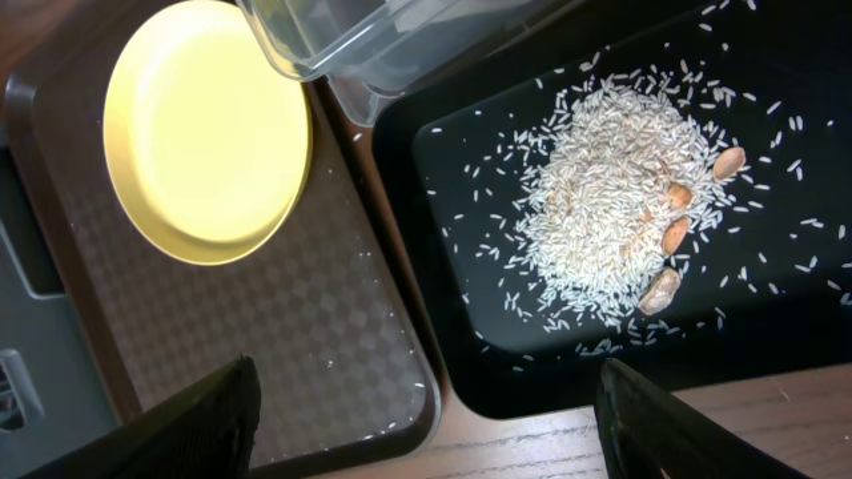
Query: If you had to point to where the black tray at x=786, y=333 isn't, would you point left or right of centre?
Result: Left.
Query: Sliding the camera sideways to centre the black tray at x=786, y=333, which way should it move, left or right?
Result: Right.
